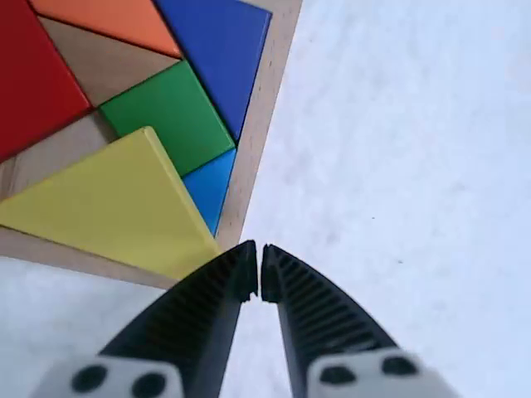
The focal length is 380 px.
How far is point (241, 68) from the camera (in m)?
0.14
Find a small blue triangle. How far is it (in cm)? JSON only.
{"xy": [207, 186], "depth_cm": 14.1}
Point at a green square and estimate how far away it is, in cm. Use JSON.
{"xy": [170, 112], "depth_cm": 13.5}
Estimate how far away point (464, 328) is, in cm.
17.8
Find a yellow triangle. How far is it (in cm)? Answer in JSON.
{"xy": [108, 207], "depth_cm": 13.2}
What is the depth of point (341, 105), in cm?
14.8
